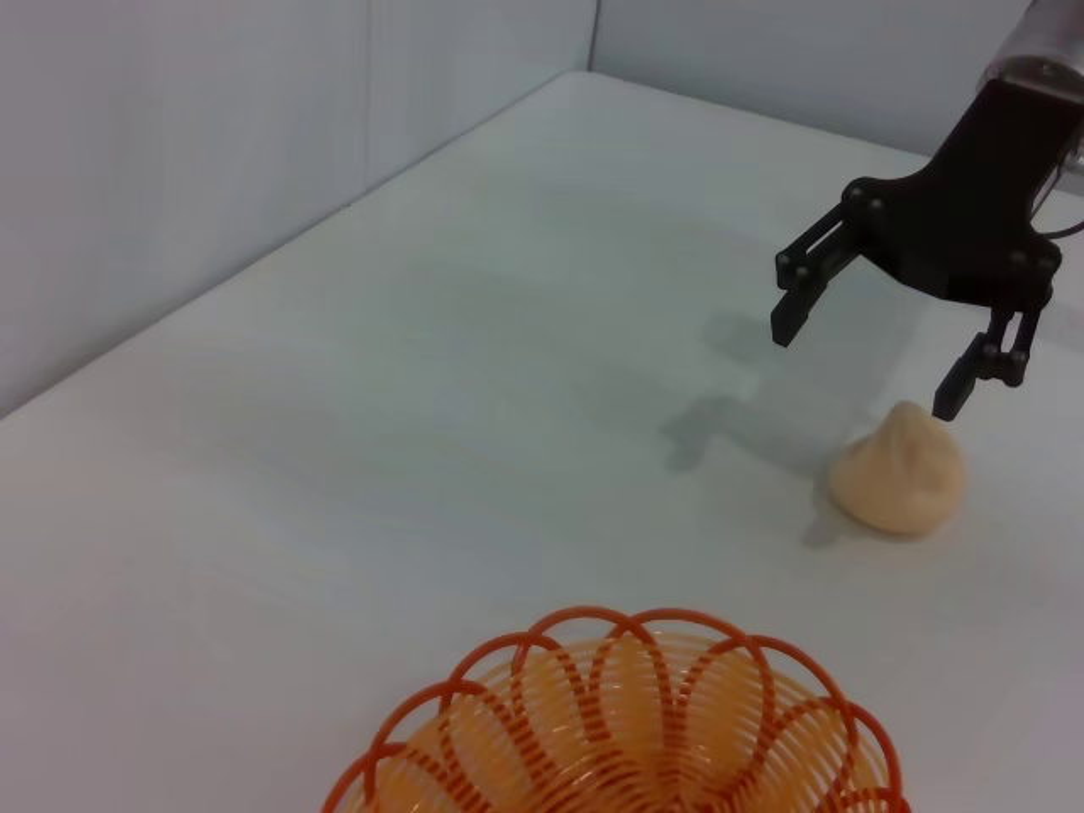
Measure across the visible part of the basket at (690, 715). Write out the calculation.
True span: about 17.0 cm
Opposite edges: (397, 710), (864, 710)
Span in the image = 864 - 397 = 467 px
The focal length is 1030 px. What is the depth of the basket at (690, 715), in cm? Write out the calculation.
Distance = focal length * true span / span in the image = 1030 * 17.0 / 467 = 37.5 cm
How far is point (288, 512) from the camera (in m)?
0.428
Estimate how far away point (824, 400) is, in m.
0.556
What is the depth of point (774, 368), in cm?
57.5
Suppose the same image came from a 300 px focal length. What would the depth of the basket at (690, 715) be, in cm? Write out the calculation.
Distance = focal length * true span / span in the image = 300 * 17.0 / 467 = 10.9 cm
